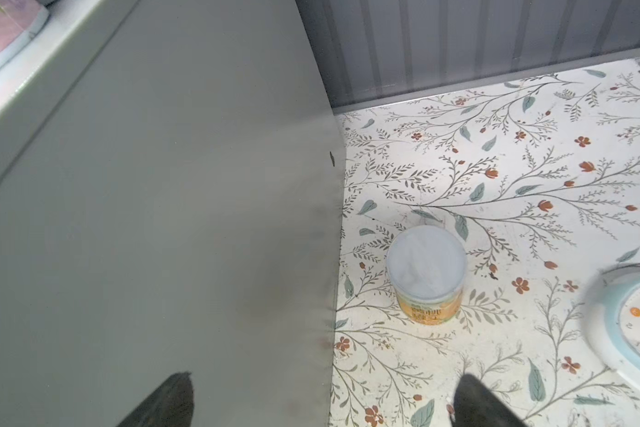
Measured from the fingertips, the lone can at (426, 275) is 0.22 metres away.
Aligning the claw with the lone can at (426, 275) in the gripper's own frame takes 0.10 metres to the right and 0.09 metres down.
